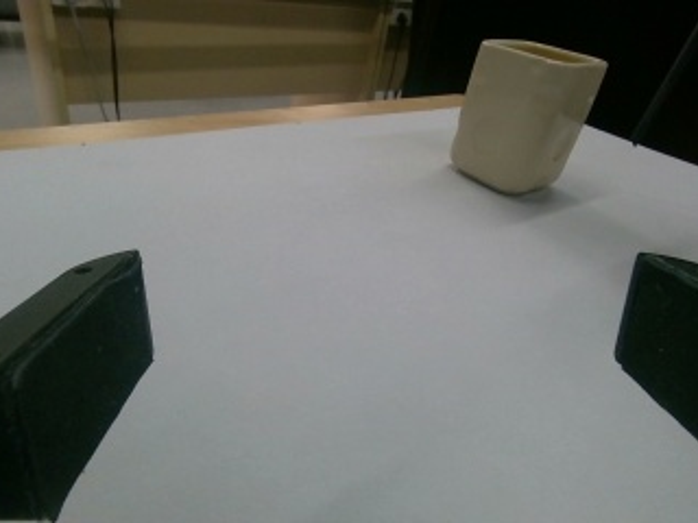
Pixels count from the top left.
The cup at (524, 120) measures 94 mm across.
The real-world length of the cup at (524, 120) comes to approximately 133 mm.
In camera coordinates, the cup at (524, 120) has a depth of 360 mm.
